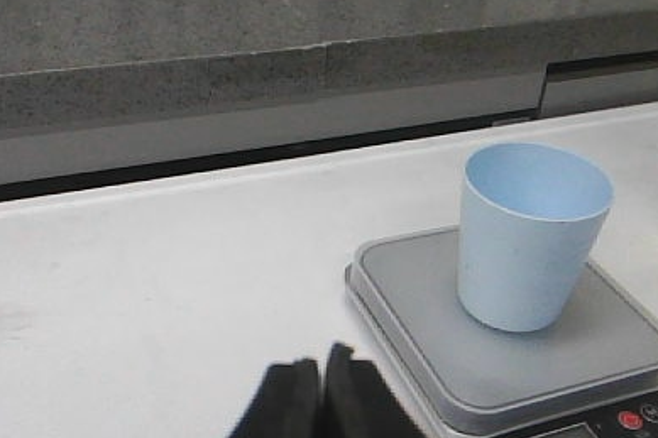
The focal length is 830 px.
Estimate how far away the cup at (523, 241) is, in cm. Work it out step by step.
Actual size ≈ 10.1 cm
Edge pixels: (502, 328), (547, 146)
Size in the image = √((547 − 502)² + (328 − 146)²) = 187 px
Distance from the camera = focal length × actual size ÷ size in the image = 830 × 10.1 ÷ 187 = 44.8 cm
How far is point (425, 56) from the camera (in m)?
0.648
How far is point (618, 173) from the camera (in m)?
0.673
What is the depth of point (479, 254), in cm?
42.5
